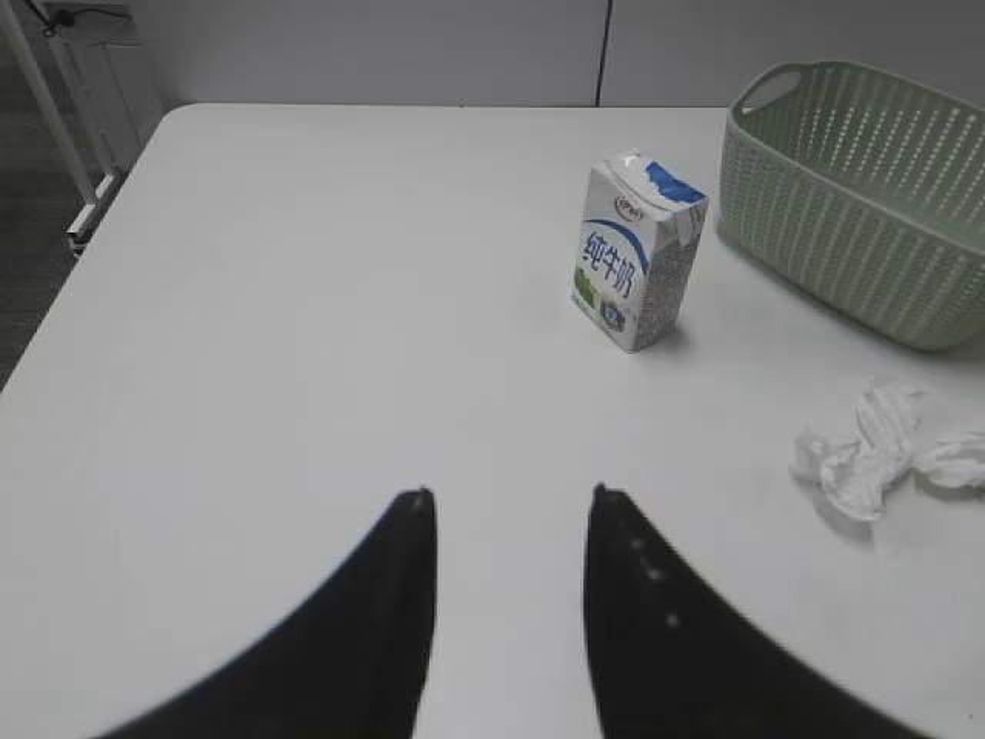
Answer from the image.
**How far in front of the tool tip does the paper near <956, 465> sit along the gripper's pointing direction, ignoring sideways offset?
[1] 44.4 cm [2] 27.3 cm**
[2] 27.3 cm

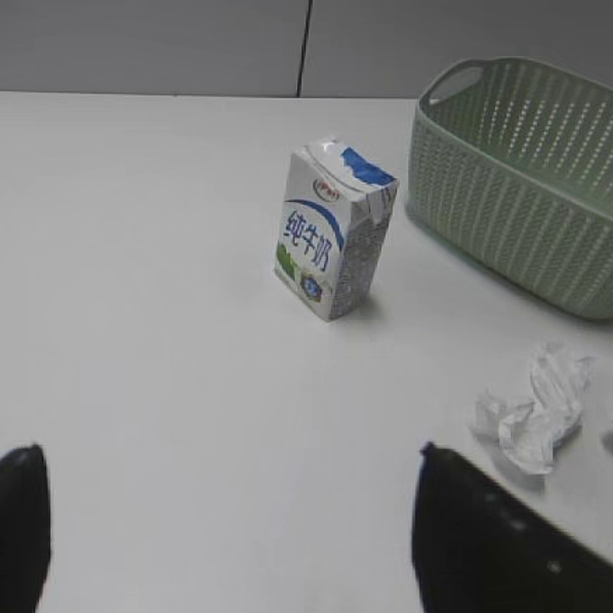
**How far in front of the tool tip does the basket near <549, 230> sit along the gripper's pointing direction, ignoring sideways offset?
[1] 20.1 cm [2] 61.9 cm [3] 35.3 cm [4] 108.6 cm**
[3] 35.3 cm

